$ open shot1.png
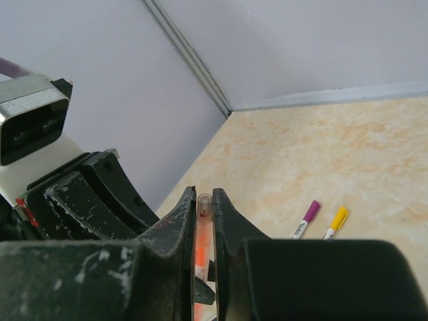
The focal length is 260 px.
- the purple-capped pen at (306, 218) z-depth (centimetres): 43.3
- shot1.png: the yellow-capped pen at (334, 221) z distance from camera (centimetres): 40.1
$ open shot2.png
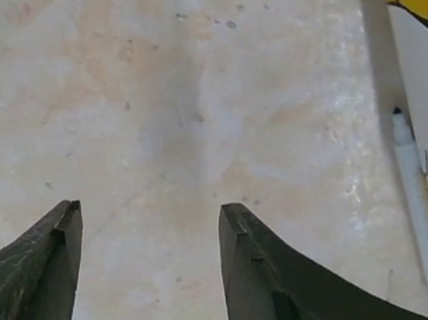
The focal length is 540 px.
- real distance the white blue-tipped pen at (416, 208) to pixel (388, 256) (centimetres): 2.5
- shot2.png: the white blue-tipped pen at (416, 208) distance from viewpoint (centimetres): 23.1
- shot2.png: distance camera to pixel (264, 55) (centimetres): 21.9
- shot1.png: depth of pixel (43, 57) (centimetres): 59.5
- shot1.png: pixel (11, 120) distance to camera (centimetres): 13.0
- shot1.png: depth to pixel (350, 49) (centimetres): 53.4
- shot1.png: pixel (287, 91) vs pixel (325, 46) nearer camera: pixel (325, 46)
